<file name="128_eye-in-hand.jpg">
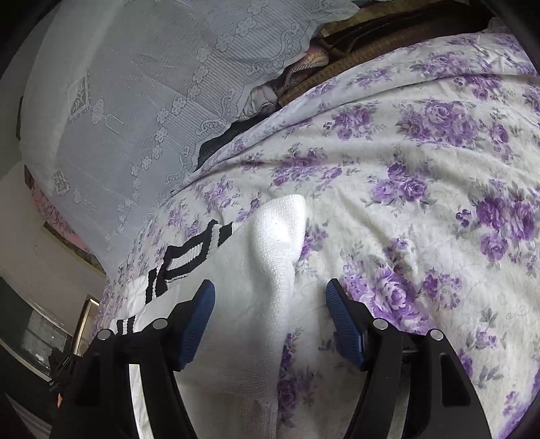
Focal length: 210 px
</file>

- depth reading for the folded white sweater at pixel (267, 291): 12.3 centimeters.
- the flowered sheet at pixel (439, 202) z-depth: 9.0 centimeters.
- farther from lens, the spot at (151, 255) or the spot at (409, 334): The spot at (151, 255).
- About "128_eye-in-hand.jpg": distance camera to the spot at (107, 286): 82.0 centimeters.
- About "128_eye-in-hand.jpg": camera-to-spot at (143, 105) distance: 43.8 centimeters.
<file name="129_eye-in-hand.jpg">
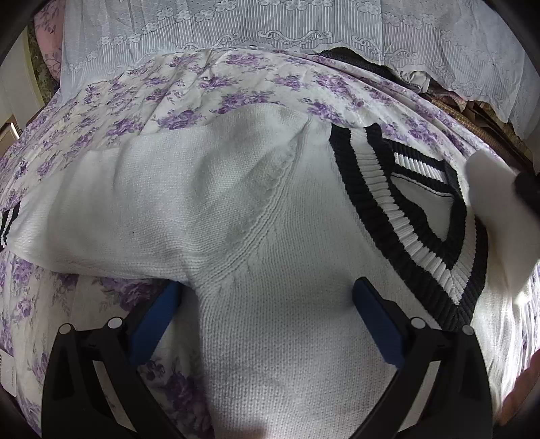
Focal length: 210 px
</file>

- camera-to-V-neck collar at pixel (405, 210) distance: 14.7 centimeters.
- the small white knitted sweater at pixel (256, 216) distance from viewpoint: 11.7 centimeters.
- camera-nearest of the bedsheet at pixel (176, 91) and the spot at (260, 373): The spot at (260, 373).
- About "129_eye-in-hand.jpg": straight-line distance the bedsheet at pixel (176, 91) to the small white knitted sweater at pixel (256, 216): 22.7 centimeters.
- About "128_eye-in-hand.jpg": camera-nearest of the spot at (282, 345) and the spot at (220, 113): The spot at (282, 345).
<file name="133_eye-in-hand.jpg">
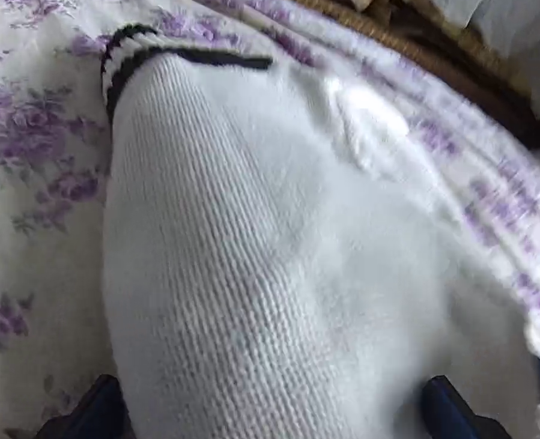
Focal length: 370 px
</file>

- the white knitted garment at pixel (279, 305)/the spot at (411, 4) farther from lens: The spot at (411, 4).
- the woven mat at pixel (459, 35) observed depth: 53.8 centimeters.
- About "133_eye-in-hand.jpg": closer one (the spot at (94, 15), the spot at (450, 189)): The spot at (94, 15).
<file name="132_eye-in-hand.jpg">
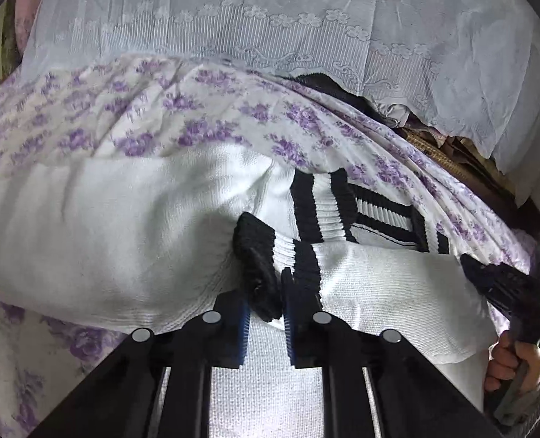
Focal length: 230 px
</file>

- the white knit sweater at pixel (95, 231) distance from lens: 11.7 centimeters.
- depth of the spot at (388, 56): 37.2 centimeters.
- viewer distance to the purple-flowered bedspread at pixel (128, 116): 19.8 centimeters.
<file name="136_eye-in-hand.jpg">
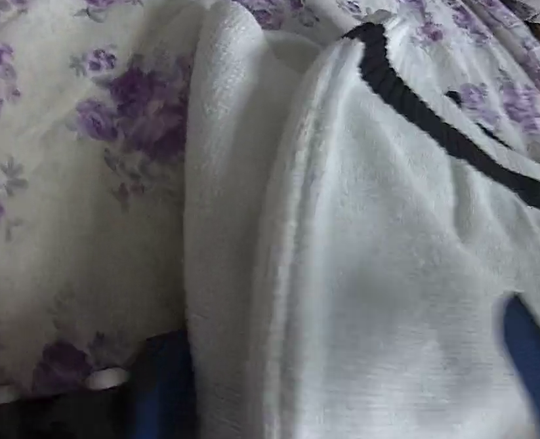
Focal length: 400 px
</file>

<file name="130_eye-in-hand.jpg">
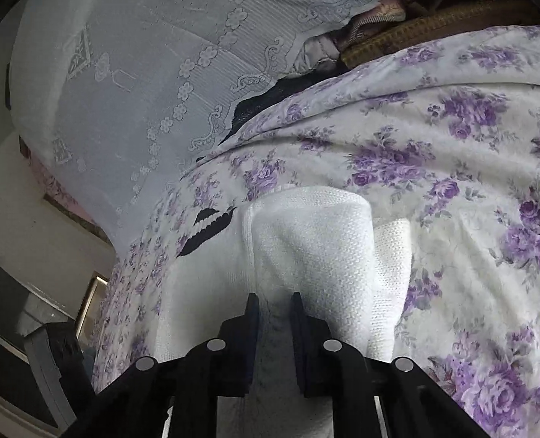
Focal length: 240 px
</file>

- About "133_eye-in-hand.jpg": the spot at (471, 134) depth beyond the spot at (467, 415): 26.6 centimeters.
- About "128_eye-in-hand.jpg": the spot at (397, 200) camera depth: 11.5 centimeters.
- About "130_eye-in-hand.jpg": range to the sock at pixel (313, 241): 12.2 centimeters.
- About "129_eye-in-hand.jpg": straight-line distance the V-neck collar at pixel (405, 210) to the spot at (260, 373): 16.0 centimeters.
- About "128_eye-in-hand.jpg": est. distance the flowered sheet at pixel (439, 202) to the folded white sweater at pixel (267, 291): 11.7 centimeters.
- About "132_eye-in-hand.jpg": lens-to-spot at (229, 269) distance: 12.7 centimeters.
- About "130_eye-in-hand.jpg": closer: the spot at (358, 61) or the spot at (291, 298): The spot at (291, 298).
